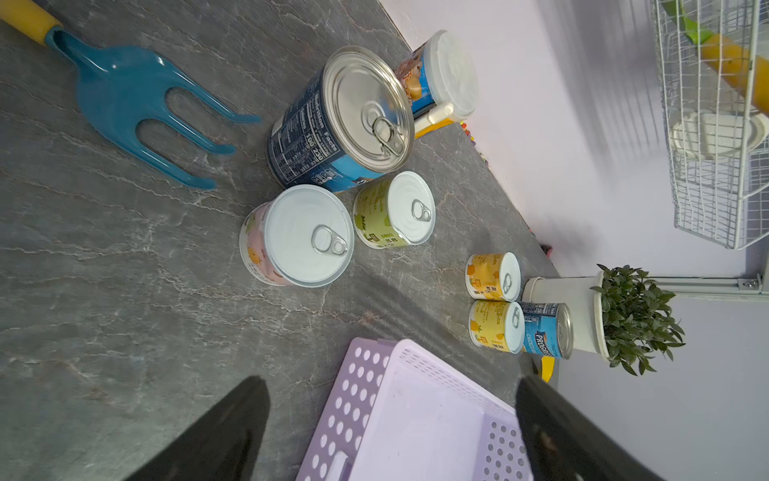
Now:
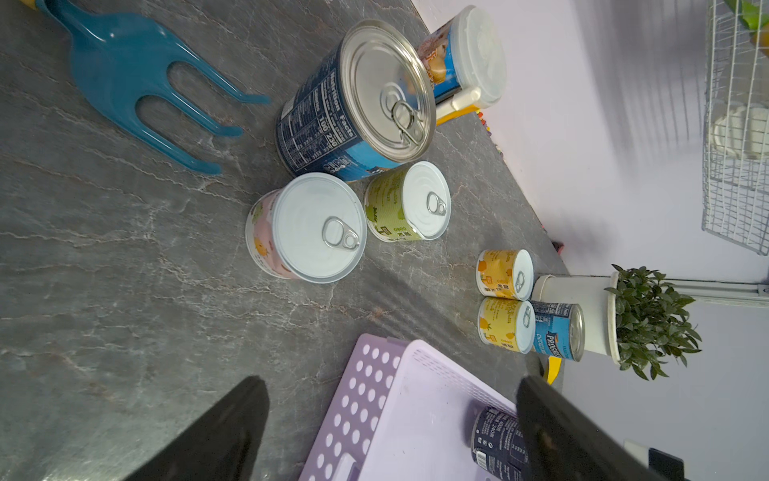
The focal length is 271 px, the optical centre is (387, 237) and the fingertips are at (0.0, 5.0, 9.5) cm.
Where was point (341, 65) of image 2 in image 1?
[324, 87]
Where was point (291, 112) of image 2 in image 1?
[281, 130]
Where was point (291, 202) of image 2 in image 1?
[281, 212]
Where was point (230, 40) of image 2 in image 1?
[223, 65]
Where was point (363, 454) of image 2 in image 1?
[355, 450]
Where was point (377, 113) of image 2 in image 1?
[359, 129]
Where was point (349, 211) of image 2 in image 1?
[337, 220]
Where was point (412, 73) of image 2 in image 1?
[391, 91]
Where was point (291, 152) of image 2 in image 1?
[281, 167]
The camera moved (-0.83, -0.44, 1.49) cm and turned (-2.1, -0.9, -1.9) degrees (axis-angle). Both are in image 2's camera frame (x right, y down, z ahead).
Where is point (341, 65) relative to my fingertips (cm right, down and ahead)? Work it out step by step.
Same point in image 1: (324, 87)
Lens distortion: small
Without the rotation = (324, 87) rotated by (2.1, 0.9, 1.9) degrees = (332, 72)
Disparity in x = 332 - 341 = -9 px, too small to triangulate
Estimated depth ≈ 15.6 cm
Right of the camera ≈ -2.7 cm
Down from the camera ≈ -9.3 cm
From the fingertips = (right, down, depth) - fingertips = (-2.7, -9.3, 15.6) - (0.0, 5.0, 9.5) = (-2.7, -14.3, 6.1) cm
Between the fingers? no
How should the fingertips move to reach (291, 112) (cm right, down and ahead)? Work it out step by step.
Same point in image 1: (281, 130)
Lens distortion: small
Without the rotation = (281, 130) rotated by (2.1, 0.9, 1.9) degrees = (288, 116)
Disparity in y = 116 - 112 = 4 px, too small to triangulate
Estimated depth ≈ 20.3 cm
Right of the camera ≈ -7.2 cm
Down from the camera ≈ -8.8 cm
From the fingertips = (right, down, depth) - fingertips = (-7.2, -8.8, 20.3) - (0.0, 5.0, 9.5) = (-7.2, -13.8, 10.8) cm
Between the fingers? no
